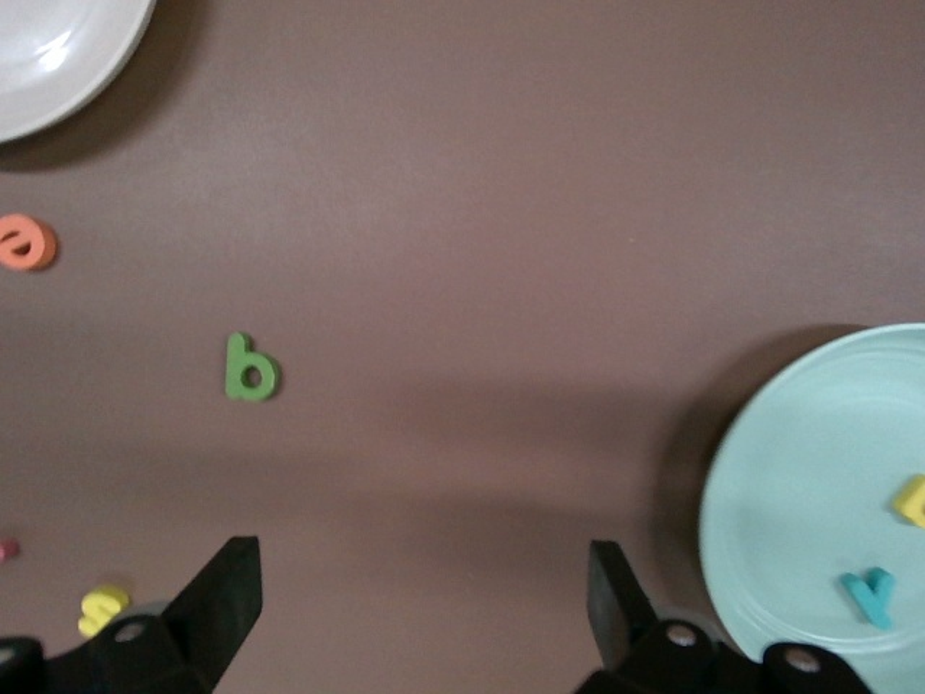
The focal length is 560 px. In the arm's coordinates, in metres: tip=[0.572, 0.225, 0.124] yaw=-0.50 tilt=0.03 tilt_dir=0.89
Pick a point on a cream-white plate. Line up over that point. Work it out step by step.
Cream-white plate: at (65, 49)
Spot straight below the gripper: (441, 443)
Gap right in the picture ≈ -0.170 m
Gap up in the picture ≈ 0.190 m
Picture right, in the arm's axes = (cos(yaw), sin(yaw)) = (cos(-0.50), sin(-0.50)) = (0.878, -0.479)
Picture up, in the arm's axes = (-sin(yaw), cos(yaw)) = (0.479, 0.878)
Move = gap right × picture right + gap up × picture up = -0.170 × (0.878, -0.479) + 0.190 × (0.479, 0.878) = (-0.058, 0.248) m
Target = tip + move = (0.572, 0.225) + (-0.058, 0.248) = (0.514, 0.473) m
Distance to move = √((-0.058)² + 0.248²) = 0.255 m
Lined up before moving (within 0.02 m)? 0.255 ≥ 0.02, so no
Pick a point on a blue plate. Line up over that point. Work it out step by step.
Blue plate: at (814, 461)
Spot straight below the gripper: (441, 443)
Gap right in the picture ≈ 0.193 m
Gap up in the picture ≈ -0.011 m
Picture right, in the arm's axes = (cos(yaw), sin(yaw)) = (cos(-0.50), sin(-0.50)) = (0.878, -0.479)
Picture up, in the arm's axes = (-sin(yaw), cos(yaw)) = (0.479, 0.878)
Move = gap right × picture right + gap up × picture up = 0.193 × (0.878, -0.479) + (-0.011) × (0.479, 0.878) = (0.164, -0.102) m
Target = tip + move = (0.572, 0.225) + (0.164, -0.102) = (0.736, 0.123) m
Distance to move = √(0.164² + (-0.102)²) = 0.193 m
Lined up before moving (within 0.02 m)? 0.193 ≥ 0.02, so no
